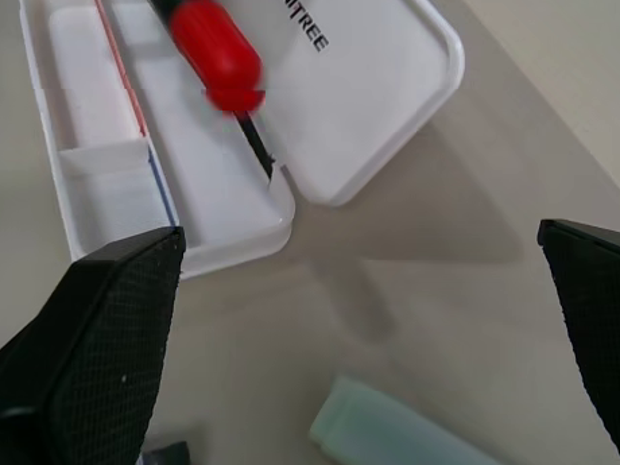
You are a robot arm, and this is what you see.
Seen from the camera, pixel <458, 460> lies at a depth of 19 cm.
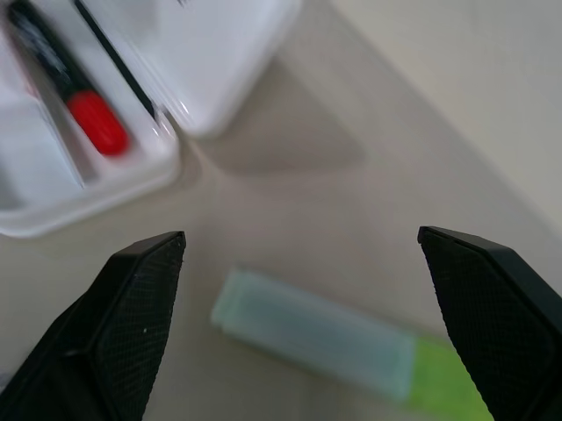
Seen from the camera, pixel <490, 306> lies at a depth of 7 cm.
